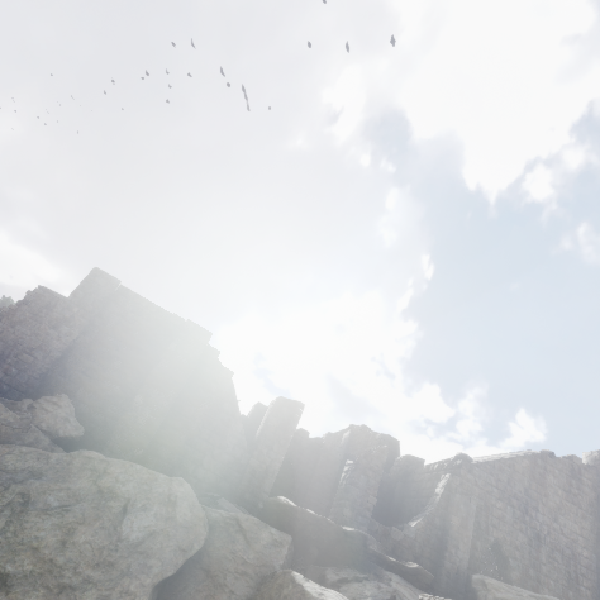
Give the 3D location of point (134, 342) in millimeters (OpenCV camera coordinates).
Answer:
(-7166, 1933, 17107)

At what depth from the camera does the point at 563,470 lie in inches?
916

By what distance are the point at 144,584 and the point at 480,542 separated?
55.6ft

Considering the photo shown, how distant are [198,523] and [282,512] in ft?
11.2

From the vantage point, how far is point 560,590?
64.9 feet

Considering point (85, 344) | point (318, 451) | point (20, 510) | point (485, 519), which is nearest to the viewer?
point (20, 510)

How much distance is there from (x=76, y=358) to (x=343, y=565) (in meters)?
12.9

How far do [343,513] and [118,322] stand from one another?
12786 millimetres

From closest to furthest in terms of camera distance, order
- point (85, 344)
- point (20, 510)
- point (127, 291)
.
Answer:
point (20, 510), point (85, 344), point (127, 291)

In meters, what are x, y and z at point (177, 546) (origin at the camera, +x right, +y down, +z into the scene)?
(-3.14, 6.34, 9.87)

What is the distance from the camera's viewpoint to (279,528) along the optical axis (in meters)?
12.9

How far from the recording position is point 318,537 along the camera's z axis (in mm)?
13380

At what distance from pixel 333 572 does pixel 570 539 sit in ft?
55.0

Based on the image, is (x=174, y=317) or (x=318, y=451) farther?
(x=318, y=451)

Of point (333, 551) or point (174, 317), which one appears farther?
point (174, 317)

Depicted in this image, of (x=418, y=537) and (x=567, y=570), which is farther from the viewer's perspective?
(x=567, y=570)

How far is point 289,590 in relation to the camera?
928 centimetres

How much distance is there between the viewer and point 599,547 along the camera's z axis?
853 inches

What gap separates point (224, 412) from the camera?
683 inches

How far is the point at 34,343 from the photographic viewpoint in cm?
1544

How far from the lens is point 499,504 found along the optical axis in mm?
20659

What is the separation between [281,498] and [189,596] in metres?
4.55

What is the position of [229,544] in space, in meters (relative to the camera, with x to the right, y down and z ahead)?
(-2.01, 6.99, 10.98)
